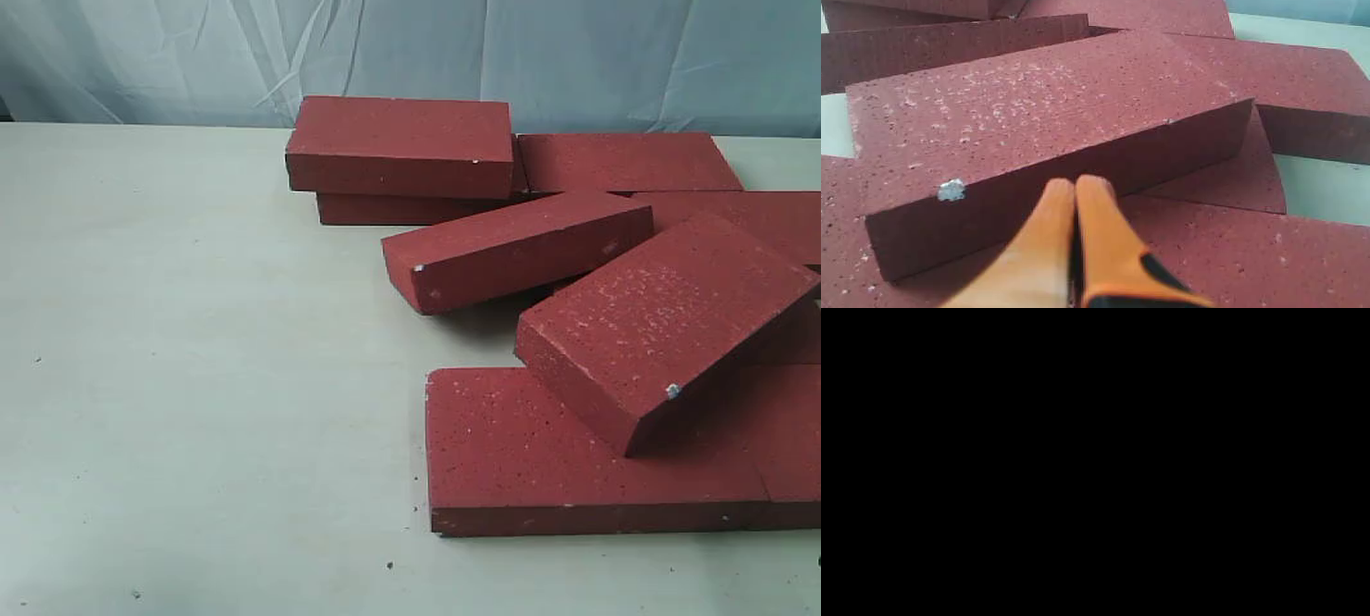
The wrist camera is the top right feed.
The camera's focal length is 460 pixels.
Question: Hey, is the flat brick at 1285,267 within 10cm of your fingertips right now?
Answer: no

